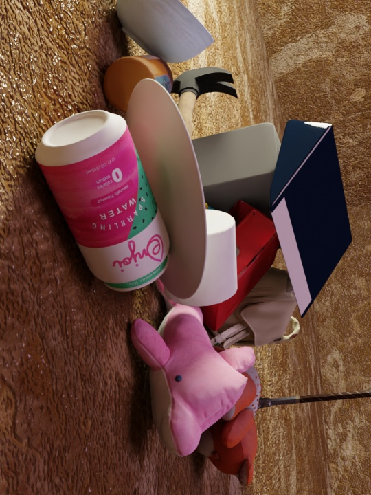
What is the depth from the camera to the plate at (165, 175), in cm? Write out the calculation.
Edges: (143, 79), (191, 296)
Real size across the view: about 24.4 cm
Size in the image = sqrt((191 - 143)^2 + (296 - 79)^2) = 222 px
Focal length: about 630 px
Depth = focal length * real size / size in the image = 630 * 24.4 / 222 = 69.2 cm
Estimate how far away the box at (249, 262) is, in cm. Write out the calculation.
Edges: (250, 204), (213, 331)
Real size across the view: about 19.2 cm
Size in the image = sqrt((250 - 213)^2 + (331 - 204)^2) = 132 px
Depth = focal length * real size / size in the image = 630 * 19.2 / 132 = 91.6 cm
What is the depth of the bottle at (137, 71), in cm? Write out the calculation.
Edges: (104, 93), (168, 65)
Real size across the view: about 9.3 cm
Size in the image = sqrt((168 - 104)^2 + (93 - 65)^2) = 70 px
Depth = focal length * real size / size in the image = 630 * 9.3 / 70 = 83.7 cm
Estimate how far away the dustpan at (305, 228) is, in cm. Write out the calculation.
Edges: (287, 122), (317, 296)
Real size across the view: about 26.6 cm
Size in the image = sqrt((317 - 287)^2 + (296 - 122)^2) = 177 px
Depth = focal length * real size / size in the image = 630 * 26.6 / 177 = 94.7 cm
